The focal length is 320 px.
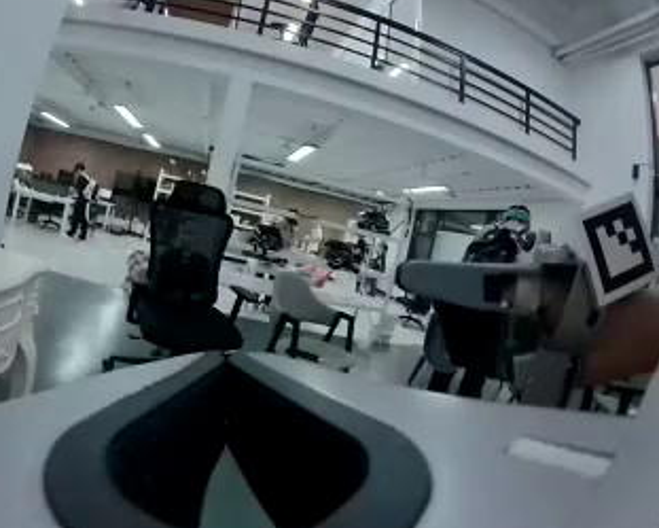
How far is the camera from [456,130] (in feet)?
12.86

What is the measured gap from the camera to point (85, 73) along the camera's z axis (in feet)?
9.77

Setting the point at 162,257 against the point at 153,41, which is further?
the point at 153,41

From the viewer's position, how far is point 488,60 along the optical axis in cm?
429.5

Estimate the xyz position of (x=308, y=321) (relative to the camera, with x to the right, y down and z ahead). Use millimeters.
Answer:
(-113, 327, 1871)

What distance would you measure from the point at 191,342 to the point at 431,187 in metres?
5.30

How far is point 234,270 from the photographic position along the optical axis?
375.1 cm

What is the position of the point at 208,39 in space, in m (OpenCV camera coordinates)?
(-1.110, -2.275, 2.555)

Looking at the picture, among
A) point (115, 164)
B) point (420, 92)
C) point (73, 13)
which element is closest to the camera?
point (73, 13)

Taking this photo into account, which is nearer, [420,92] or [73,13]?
[73,13]

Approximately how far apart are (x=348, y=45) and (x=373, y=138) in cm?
127.7

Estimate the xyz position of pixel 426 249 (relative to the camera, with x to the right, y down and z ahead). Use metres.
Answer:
(2.079, -0.279, 7.102)

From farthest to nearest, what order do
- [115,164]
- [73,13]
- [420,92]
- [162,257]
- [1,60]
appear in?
[115,164], [420,92], [73,13], [162,257], [1,60]

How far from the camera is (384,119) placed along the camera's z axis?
3559 millimetres

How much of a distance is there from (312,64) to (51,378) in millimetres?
3525

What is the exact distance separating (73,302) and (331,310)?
7.062ft

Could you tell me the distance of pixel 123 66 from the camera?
9.269 feet

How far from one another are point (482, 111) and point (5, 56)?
4.80 meters

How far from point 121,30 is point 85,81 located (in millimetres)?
1610

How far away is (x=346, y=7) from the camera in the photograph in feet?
10.71

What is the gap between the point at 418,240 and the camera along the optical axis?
7063 millimetres

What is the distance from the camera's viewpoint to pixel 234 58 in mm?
2740

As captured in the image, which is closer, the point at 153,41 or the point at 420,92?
the point at 153,41
